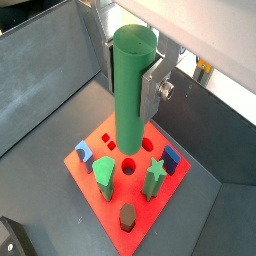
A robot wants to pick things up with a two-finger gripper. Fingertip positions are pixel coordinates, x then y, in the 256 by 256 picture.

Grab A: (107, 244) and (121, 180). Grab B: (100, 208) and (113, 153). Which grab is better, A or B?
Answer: B

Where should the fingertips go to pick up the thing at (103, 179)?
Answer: [[90, 182], [121, 170]]

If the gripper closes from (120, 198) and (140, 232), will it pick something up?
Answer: No

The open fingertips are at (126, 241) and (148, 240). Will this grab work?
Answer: No

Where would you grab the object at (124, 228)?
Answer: [[115, 231], [140, 210]]

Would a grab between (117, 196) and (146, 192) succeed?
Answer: No

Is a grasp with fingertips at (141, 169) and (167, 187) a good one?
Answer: Yes

